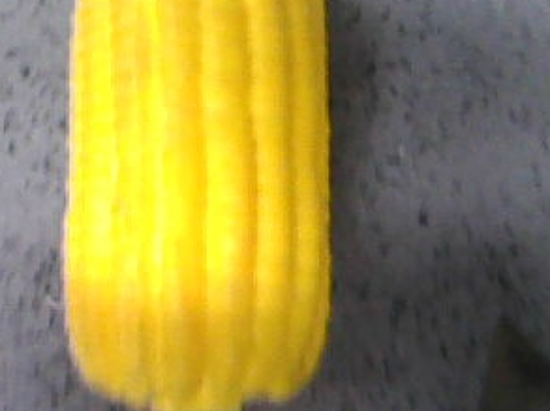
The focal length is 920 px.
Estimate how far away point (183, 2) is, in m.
0.164
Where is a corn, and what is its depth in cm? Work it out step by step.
Position in the image: (198, 188)
Edges: (72, 85), (325, 85)
Size in pixels = 325 - 72 = 253 px
Real size: about 4.7 cm
Distance from the camera = focal length * real size / size in pixels = 920 * 4.7 / 253 = 17.1 cm
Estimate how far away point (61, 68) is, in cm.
20.9
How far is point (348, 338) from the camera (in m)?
0.202
